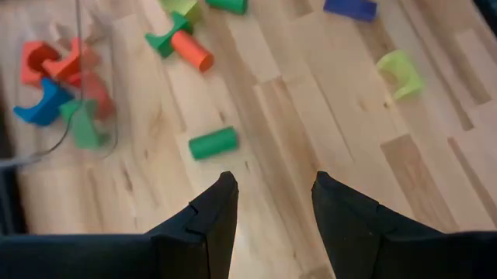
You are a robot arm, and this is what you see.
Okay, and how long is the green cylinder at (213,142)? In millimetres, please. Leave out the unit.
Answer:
64
